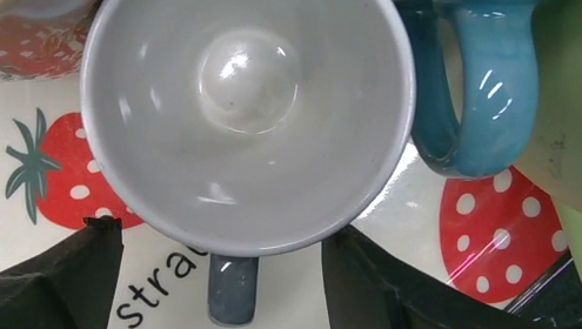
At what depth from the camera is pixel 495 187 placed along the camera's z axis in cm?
20.3

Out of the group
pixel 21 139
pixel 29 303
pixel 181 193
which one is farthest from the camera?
pixel 21 139

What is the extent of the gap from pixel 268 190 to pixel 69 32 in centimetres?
6.2

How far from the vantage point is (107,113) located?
0.338 feet

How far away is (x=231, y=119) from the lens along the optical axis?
0.169m

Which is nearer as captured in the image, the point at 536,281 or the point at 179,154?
the point at 179,154

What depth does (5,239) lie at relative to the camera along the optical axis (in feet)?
0.627

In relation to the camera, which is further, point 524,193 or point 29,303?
point 524,193

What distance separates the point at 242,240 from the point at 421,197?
0.111 metres

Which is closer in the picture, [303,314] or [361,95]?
[361,95]

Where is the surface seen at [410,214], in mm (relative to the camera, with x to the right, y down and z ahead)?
(46, 19, 203)

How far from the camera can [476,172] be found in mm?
117

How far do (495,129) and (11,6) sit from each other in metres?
0.094

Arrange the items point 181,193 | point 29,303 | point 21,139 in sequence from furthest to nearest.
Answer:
point 21,139 > point 181,193 > point 29,303

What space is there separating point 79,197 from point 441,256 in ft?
0.471

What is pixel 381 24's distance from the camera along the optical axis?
0.345ft

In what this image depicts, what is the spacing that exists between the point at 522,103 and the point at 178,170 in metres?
0.079

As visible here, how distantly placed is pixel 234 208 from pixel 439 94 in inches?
2.20

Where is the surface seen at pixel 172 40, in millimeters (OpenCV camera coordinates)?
(-31, -33, 132)

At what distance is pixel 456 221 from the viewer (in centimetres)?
20.4

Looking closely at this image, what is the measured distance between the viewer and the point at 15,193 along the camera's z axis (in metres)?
0.189

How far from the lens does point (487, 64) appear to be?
10.8 centimetres

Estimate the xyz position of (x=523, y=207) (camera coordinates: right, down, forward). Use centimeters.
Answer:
(8.9, 1.7, 20.5)
